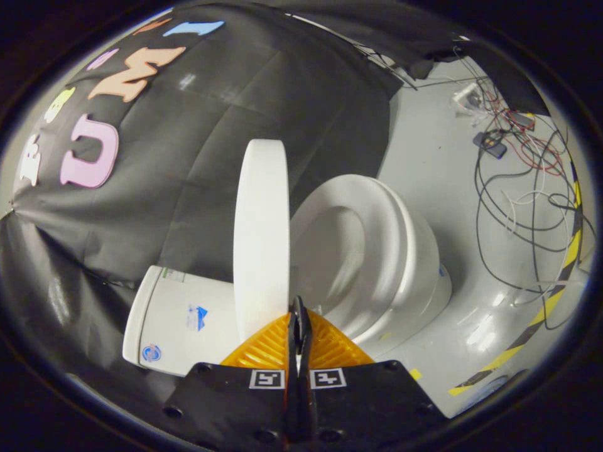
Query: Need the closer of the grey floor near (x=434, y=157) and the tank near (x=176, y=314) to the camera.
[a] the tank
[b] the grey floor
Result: [a]
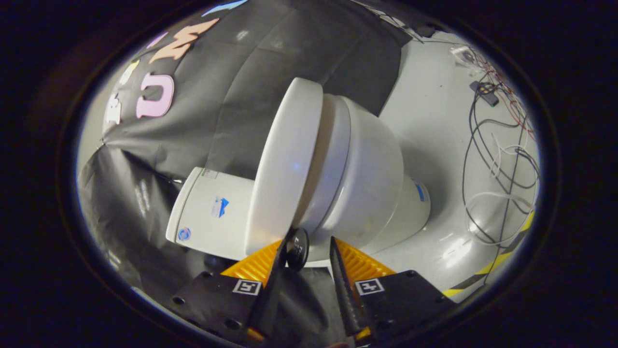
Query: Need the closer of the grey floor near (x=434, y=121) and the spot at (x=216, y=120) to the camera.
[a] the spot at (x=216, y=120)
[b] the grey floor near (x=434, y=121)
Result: [b]
